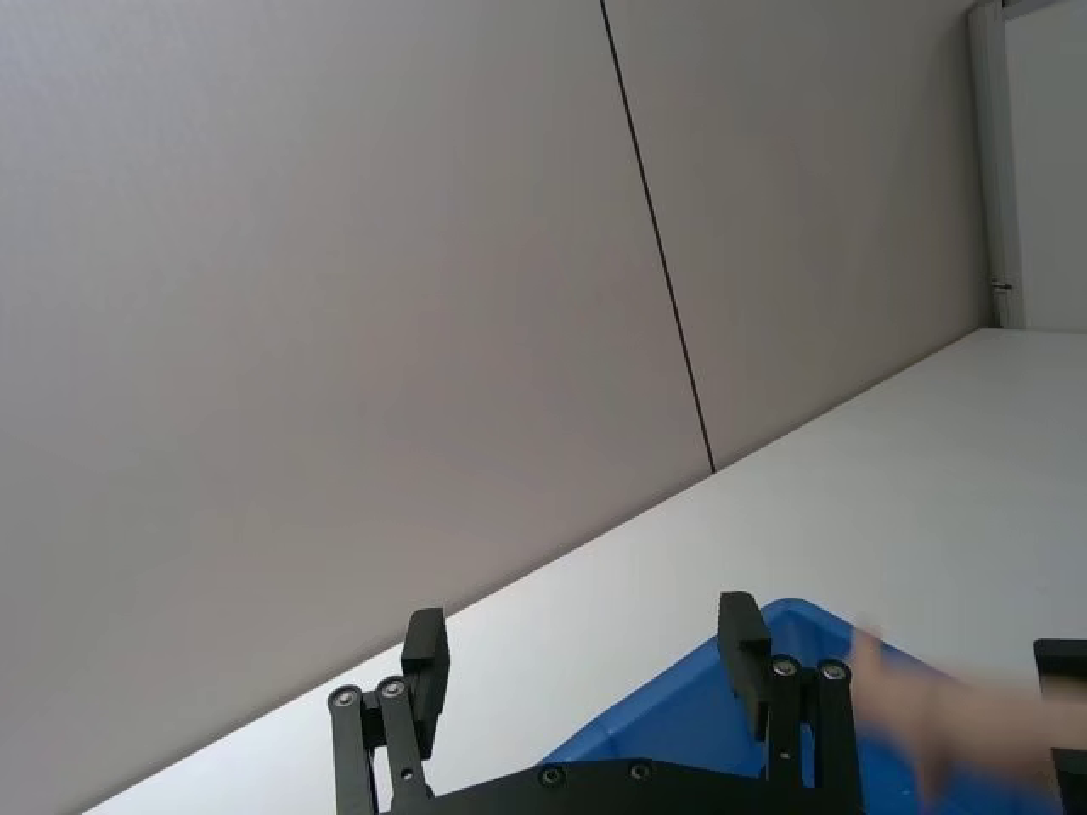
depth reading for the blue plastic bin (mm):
313
